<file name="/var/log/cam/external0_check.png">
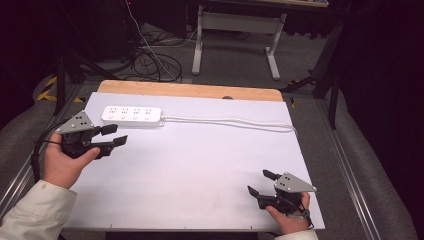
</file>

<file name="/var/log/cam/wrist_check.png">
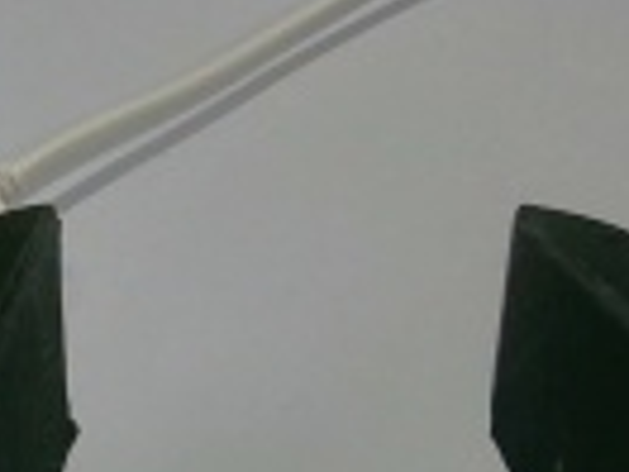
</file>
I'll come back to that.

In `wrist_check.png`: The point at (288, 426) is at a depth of 29.6 centimeters.
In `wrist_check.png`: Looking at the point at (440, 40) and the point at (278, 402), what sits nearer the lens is the point at (278, 402).
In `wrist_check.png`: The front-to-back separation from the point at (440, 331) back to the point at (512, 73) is 10.0 centimeters.
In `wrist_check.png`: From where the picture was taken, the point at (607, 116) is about 41.2 centimeters away.
